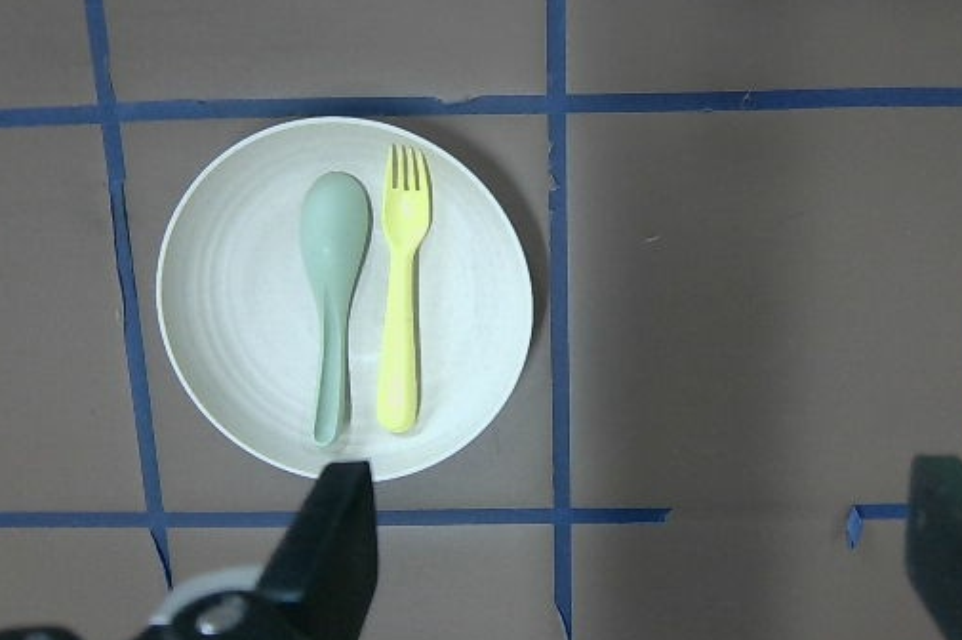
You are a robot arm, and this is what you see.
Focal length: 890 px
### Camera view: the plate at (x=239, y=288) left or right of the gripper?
Left!

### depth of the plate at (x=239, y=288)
It's about 0.492 m away.

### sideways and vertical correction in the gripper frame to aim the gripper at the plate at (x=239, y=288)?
You'd move 0.205 m left and 0.044 m down.

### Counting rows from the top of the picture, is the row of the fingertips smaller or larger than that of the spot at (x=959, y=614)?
The row number is smaller for the fingertips.

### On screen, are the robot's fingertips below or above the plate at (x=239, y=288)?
The robot's fingertips appear below the plate at (x=239, y=288) in the picture.

